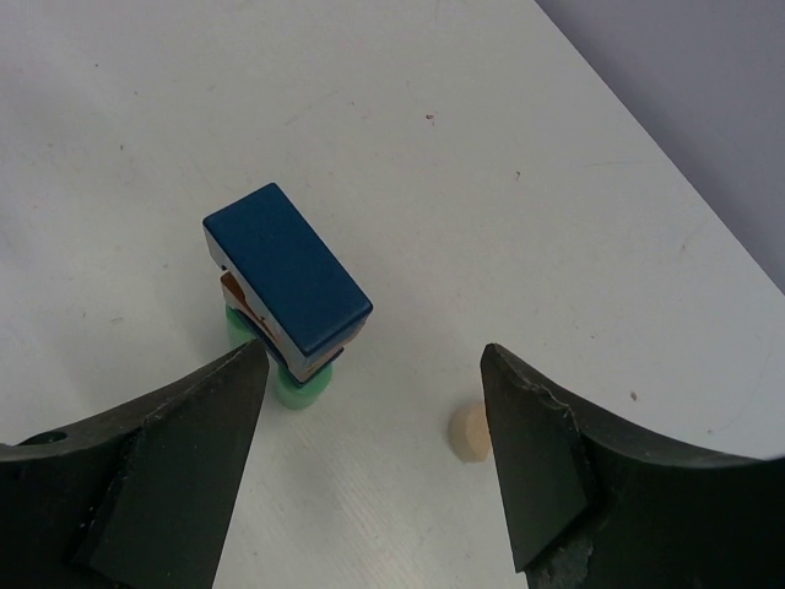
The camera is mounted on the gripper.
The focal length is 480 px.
Prompt: Suppose a sound pulse were emitted from the camera. Which would it hit sooner, the green cylinder at column 301, row 390 or the blue block at column 288, row 268?
Response: the blue block

Prompt: If pixel size alone were used to judge real size, would that method overestimate or underestimate the green cylinder at column 301, row 390 relative to the blue block at column 288, row 268?
Response: underestimate

